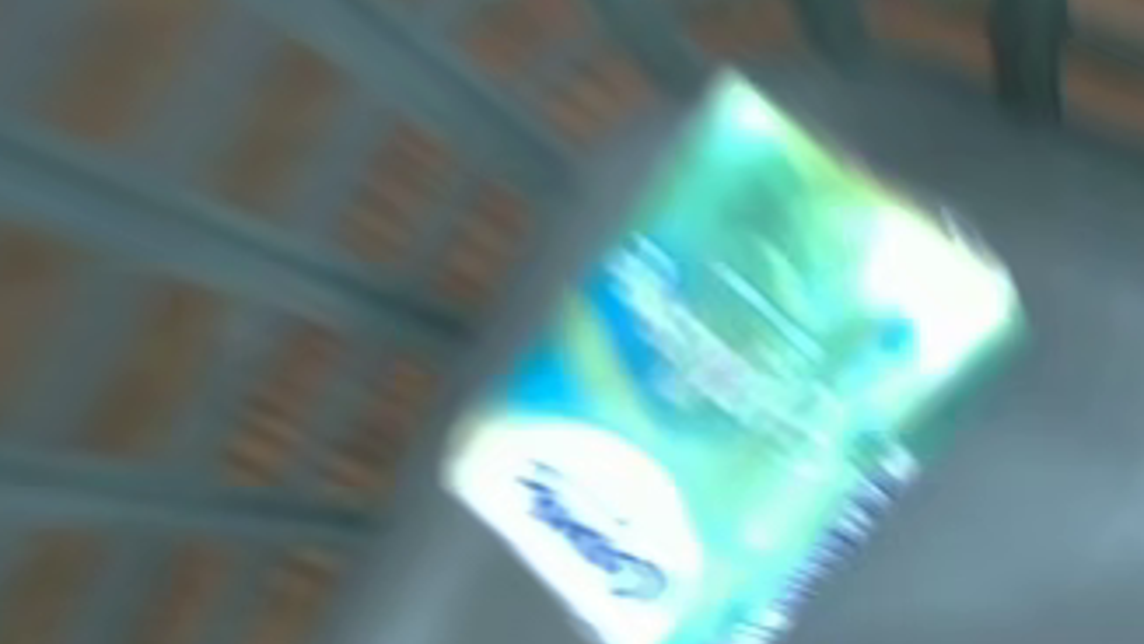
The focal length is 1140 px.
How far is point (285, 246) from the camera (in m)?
0.145
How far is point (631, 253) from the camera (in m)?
0.172
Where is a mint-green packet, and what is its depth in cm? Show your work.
Position in the image: (694, 442)
Edge pixels: (563, 597), (886, 187)
Span in pixels = √((886 - 563)² + (597 - 187)²) = 522 px
Physical span ≈ 7.7 cm
Depth = focal length · physical span / span in pixels = 1140 · 7.7 / 522 = 16.8 cm
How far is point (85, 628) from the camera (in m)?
0.150
